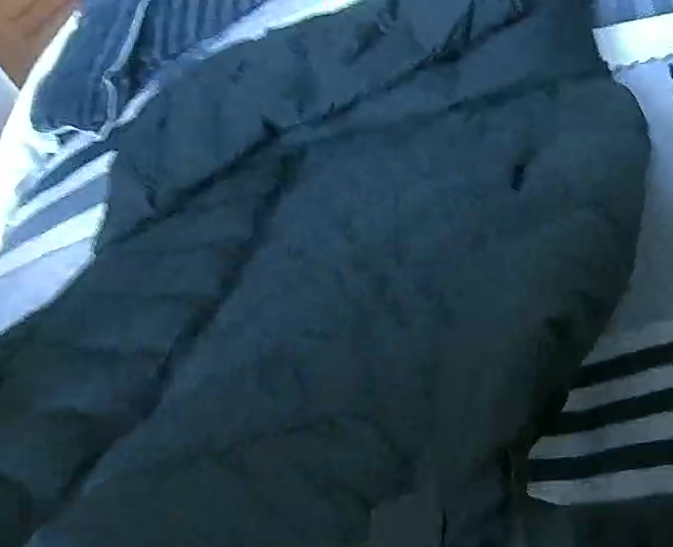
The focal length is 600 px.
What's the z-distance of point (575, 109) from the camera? About 13.8 inches.
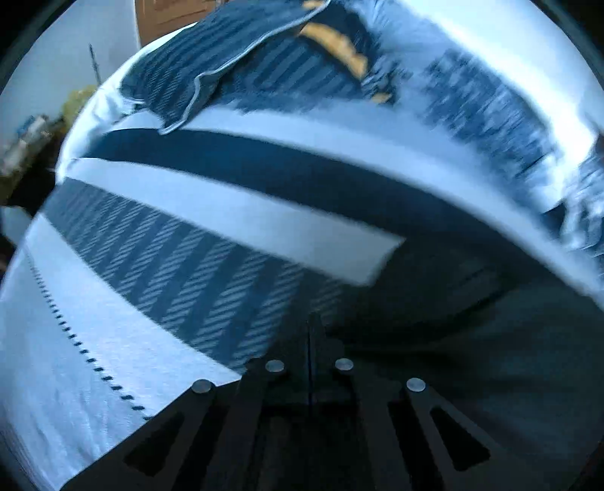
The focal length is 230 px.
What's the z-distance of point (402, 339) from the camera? About 6.4 inches.
